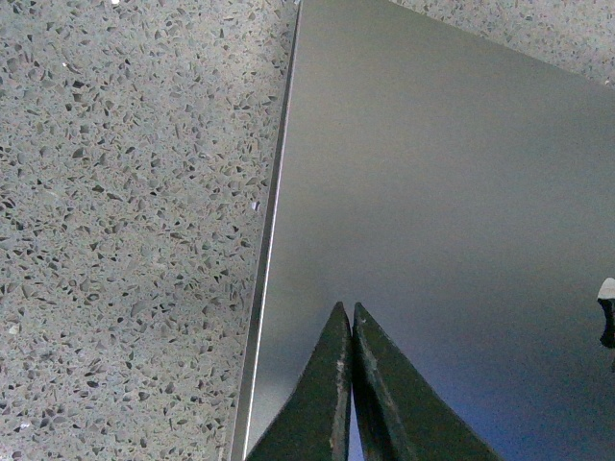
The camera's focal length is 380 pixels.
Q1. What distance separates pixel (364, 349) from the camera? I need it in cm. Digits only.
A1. 7.8

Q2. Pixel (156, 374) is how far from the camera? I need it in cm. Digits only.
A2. 11.8

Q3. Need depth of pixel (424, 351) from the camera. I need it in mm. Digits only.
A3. 117

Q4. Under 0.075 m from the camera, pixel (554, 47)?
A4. No.

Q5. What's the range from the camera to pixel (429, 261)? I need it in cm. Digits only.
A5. 12.2

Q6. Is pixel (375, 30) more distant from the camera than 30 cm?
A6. No.

